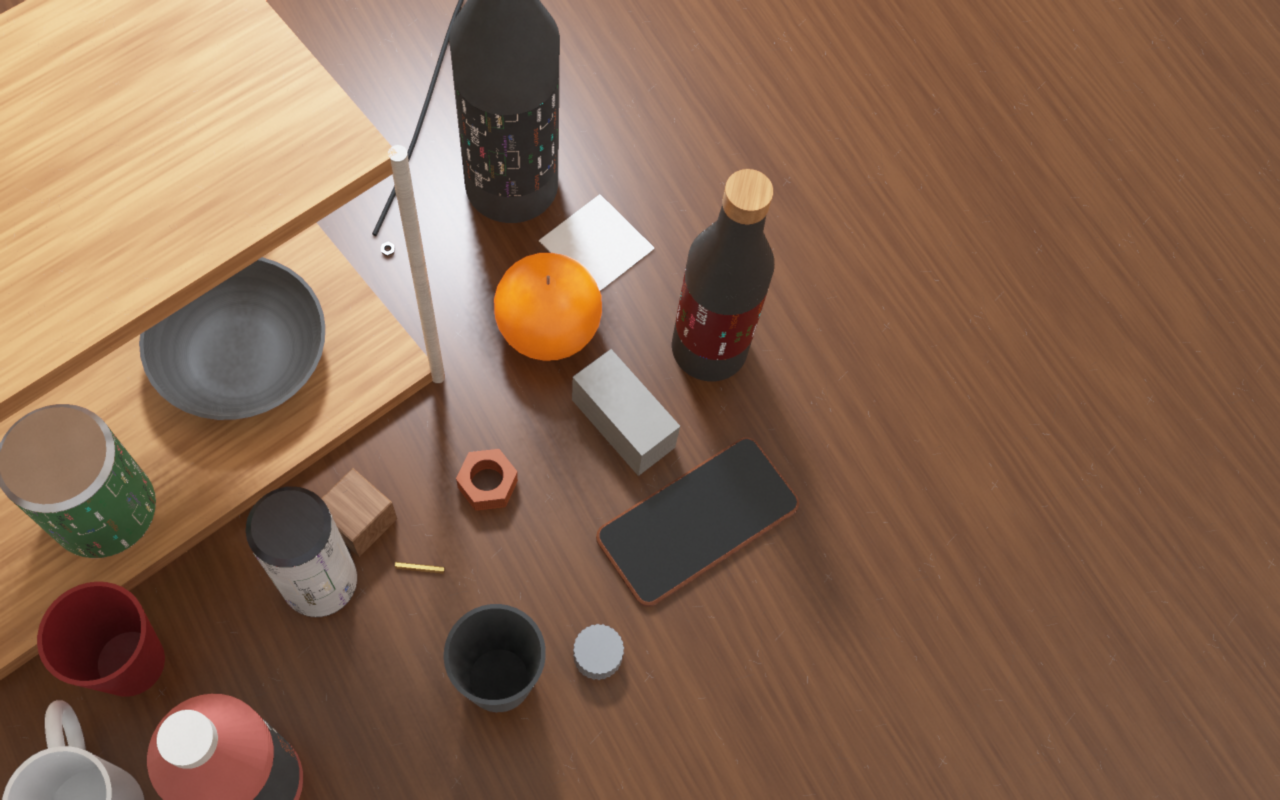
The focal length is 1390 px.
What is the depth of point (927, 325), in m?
1.10
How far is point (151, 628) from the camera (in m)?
0.91
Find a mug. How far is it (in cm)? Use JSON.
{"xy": [69, 767], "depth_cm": 90.6}
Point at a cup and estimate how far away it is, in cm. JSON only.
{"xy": [100, 640], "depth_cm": 95.1}
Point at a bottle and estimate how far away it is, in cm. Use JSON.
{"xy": [221, 754], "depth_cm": 78.7}
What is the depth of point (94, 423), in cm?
89.3
